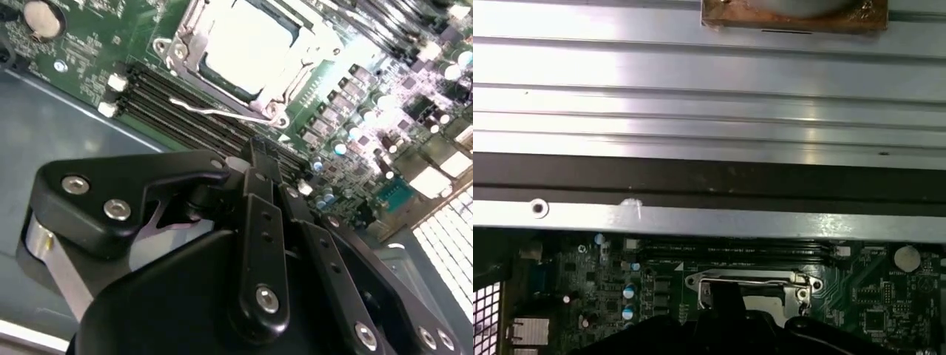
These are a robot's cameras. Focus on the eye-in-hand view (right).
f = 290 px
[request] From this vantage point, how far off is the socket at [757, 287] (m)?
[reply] 0.213
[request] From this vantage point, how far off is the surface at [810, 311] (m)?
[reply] 0.214
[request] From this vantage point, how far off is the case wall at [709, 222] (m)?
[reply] 0.071
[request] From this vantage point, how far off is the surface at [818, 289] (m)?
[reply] 0.219
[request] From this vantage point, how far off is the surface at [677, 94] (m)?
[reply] 0.252
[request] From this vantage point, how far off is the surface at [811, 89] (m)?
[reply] 0.252
